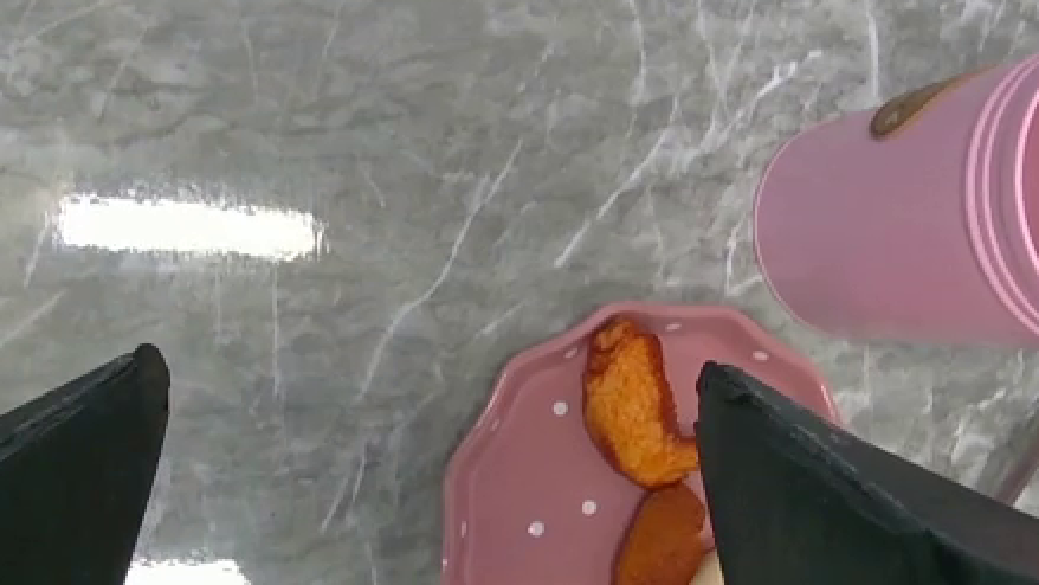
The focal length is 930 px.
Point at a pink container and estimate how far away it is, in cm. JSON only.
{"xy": [990, 202], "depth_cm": 29.4}
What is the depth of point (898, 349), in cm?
44.7
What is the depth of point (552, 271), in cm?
40.9
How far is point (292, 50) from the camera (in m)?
0.387
